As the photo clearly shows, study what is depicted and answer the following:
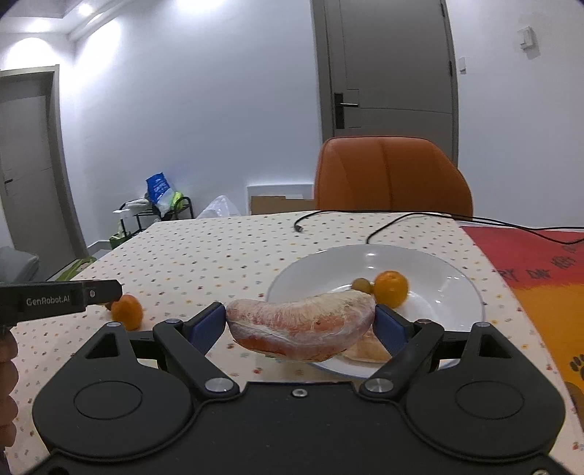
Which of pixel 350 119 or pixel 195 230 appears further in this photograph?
pixel 350 119

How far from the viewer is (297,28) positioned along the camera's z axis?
1.332 metres

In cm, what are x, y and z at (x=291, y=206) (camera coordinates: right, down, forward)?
(-5.6, -22.9, 175.1)

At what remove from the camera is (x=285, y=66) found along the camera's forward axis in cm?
145.2

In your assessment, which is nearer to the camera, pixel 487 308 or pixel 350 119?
pixel 487 308

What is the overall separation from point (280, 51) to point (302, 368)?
5.816 ft

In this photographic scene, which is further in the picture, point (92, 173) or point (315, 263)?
point (92, 173)

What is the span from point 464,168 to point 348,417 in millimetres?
1753

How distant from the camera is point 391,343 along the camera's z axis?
0.109 m

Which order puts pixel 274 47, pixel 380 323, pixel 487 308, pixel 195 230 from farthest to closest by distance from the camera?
pixel 274 47
pixel 195 230
pixel 487 308
pixel 380 323

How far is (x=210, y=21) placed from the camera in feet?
4.457

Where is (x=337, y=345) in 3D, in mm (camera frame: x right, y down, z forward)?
(17, 48, 119)

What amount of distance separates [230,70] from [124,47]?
3.694 ft

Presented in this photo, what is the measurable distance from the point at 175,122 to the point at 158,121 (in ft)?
0.537

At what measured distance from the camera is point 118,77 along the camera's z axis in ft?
5.230

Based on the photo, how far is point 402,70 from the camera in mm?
1341

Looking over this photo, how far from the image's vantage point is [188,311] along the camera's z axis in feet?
0.969

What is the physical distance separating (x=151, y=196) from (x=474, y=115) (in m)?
2.097

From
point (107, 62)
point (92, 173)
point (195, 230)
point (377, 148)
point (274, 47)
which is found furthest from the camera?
point (92, 173)

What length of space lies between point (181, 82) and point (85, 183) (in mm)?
1478

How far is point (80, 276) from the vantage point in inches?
14.82

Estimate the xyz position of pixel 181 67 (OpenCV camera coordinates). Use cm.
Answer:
(-84.6, -124.1, 152.6)

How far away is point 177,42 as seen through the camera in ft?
4.736
